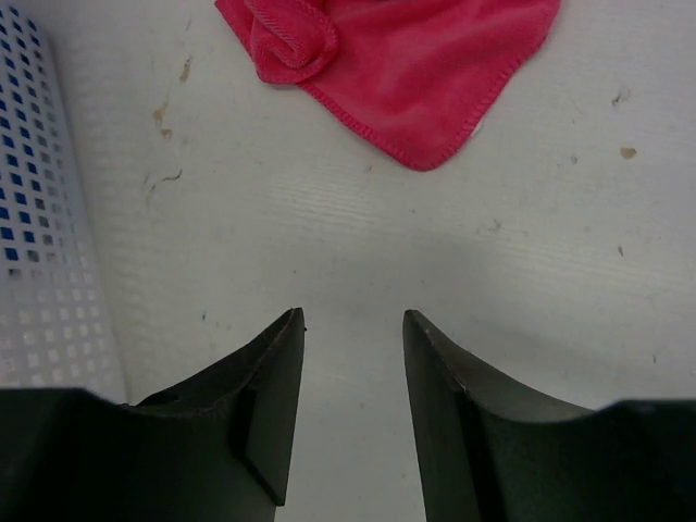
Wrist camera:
How much depth separates the surface at [614, 173] from the surface at [113, 150]? 0.07m
please estimate depth for the surface at [637, 67] 0.20m
distance from camera to the surface at [186, 216]? 0.27m
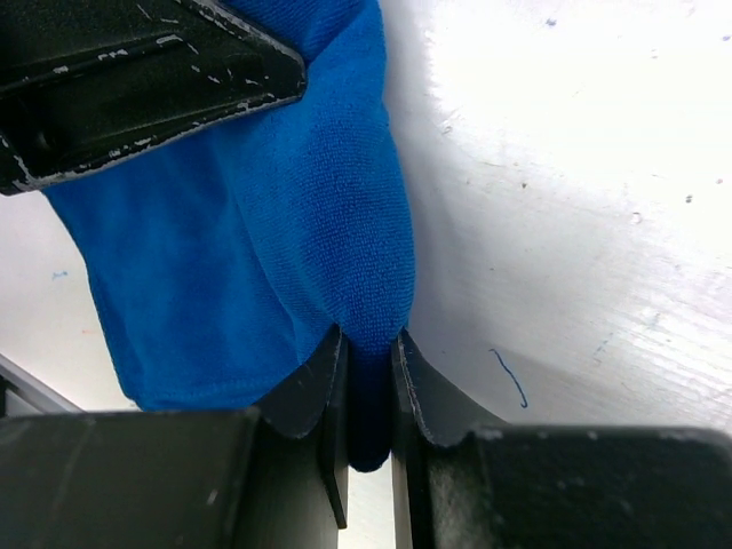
How much depth separates the surface at [676, 345] from the surface at [85, 395]? 0.14m
please estimate depth for the surface at [519, 402] 0.16m
distance from camera to the surface at [707, 215]? 0.13m
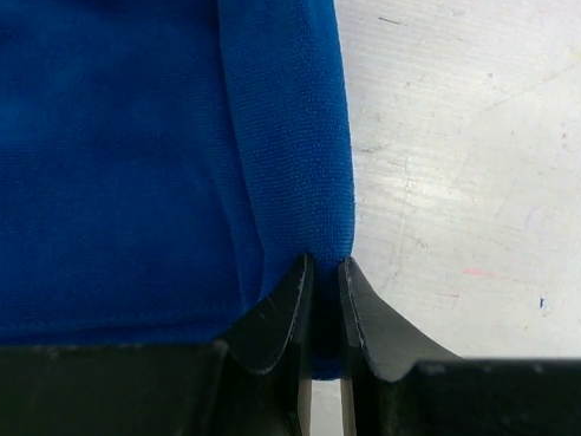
How much depth separates the surface at [54, 388] from the surface at [390, 253]? 0.16m
please estimate depth for the surface at [165, 410] 0.03m
distance from camera to the surface at [425, 167]? 0.20m
